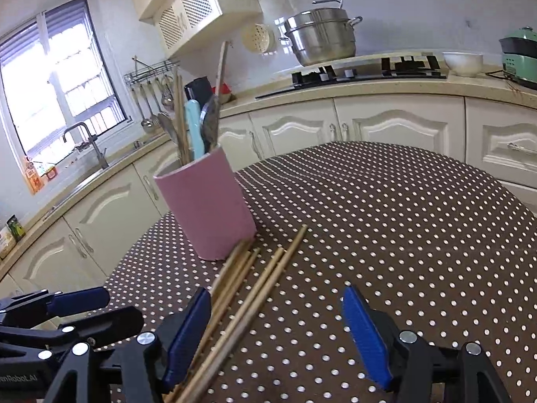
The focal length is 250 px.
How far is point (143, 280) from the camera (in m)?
0.287
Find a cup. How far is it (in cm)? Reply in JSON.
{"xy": [207, 205], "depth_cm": 23.3}
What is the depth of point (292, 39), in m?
0.790
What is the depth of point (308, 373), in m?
0.145
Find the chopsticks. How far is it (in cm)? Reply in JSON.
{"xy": [249, 302], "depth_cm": 20.6}
